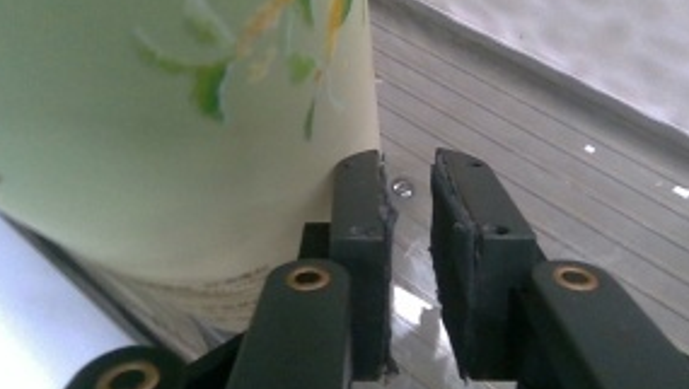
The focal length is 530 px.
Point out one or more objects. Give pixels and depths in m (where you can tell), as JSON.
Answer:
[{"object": "tray", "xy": [600, 175], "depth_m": 0.175}, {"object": "green bottle", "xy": [90, 56]}]

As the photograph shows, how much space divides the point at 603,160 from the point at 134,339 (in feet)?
0.55

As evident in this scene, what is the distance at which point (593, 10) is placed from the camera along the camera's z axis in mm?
163

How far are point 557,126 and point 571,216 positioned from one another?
34mm

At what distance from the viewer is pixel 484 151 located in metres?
0.18

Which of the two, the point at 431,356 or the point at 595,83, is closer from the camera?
the point at 431,356

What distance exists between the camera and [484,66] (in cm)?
19.8

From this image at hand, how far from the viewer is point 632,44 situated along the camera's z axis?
164mm

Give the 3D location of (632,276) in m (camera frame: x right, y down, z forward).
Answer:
(0.089, 0.025, 0.161)

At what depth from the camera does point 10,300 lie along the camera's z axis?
183 millimetres

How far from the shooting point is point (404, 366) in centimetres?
15.9

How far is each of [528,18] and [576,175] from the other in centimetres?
5.9

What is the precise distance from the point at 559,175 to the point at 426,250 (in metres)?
0.05

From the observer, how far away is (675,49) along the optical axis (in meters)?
0.15

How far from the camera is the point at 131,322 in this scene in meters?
0.17

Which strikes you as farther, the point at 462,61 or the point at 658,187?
the point at 462,61

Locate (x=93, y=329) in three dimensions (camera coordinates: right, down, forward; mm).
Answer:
(-81, 44, 175)
